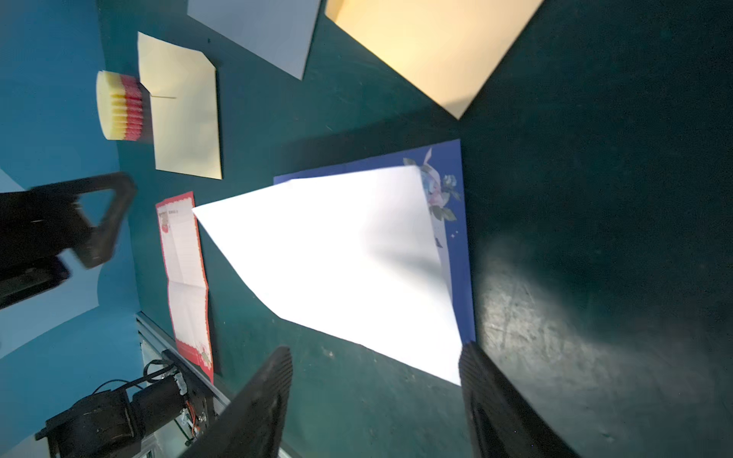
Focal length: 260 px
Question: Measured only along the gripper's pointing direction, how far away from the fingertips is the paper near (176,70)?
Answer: 284 mm

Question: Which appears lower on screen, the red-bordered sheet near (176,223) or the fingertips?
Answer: The fingertips

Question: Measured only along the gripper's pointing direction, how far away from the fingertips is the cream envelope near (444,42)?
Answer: 90 mm

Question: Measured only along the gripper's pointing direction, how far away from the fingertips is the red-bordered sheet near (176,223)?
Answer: 269 mm

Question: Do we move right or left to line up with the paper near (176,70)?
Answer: Left

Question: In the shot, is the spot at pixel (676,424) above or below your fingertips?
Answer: Below

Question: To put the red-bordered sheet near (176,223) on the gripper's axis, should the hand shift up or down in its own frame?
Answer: Down

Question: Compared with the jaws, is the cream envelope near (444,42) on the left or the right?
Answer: Right

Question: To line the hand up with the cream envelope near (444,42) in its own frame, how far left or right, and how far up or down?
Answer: Right 38 mm; up 103 mm

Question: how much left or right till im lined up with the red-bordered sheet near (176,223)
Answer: Left 283 mm

